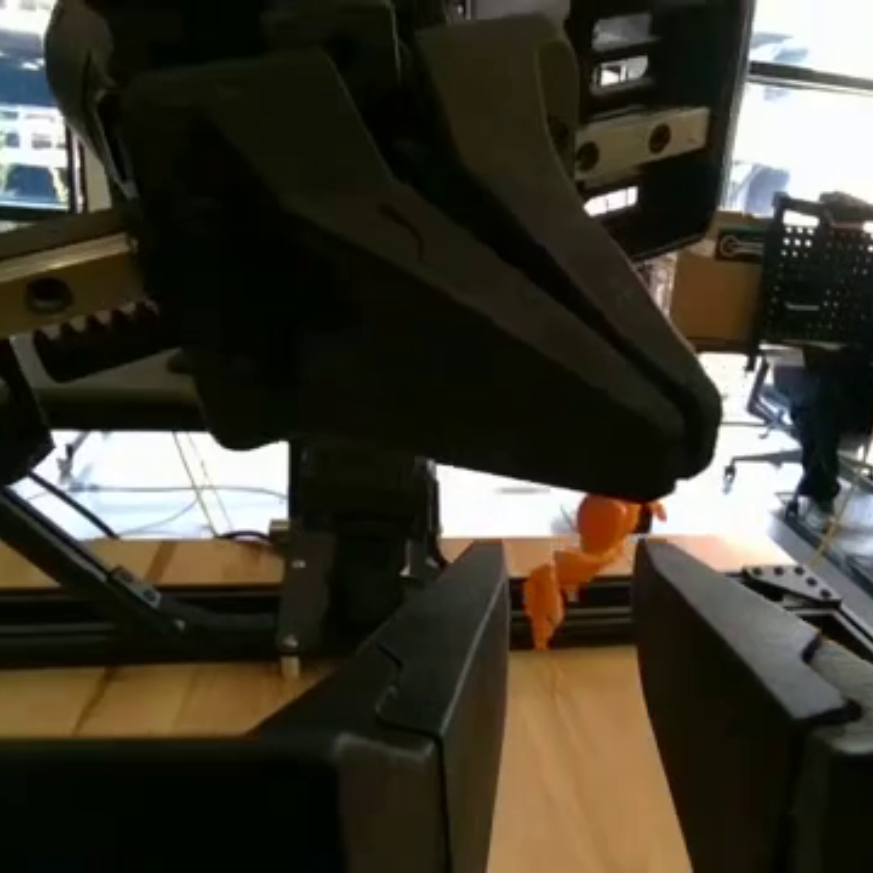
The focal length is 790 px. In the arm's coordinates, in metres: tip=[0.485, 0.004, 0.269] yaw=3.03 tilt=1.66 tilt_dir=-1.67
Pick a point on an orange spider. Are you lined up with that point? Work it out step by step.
Orange spider: at (607, 517)
Where the gripper would land, going straight down: (582, 569)
Gap right in the picture ≈ 0.002 m
Gap up in the picture ≈ -0.007 m (measured in the arm's xy plane; from this camera angle, the point appears above the landing spot)
Picture right, in the arm's axes = (cos(yaw), sin(yaw)) = (cos(3.03), sin(3.03)) = (-0.994, 0.111)
Picture up, in the arm's axes = (-sin(yaw), cos(yaw)) = (-0.111, -0.994)
Move = gap right × picture right + gap up × picture up = 0.002 × (-0.994, 0.111) + (-0.007) × (-0.111, -0.994) = (-0.001, 0.007) m
Goal = tip + move = (0.485, 0.004) + (-0.001, 0.007) = (0.484, 0.011) m
Distance to move = √((-0.001)² + 0.007²) = 0.007 m
Lined up (within 0.02 m)? 0.007 < 0.02, so yes
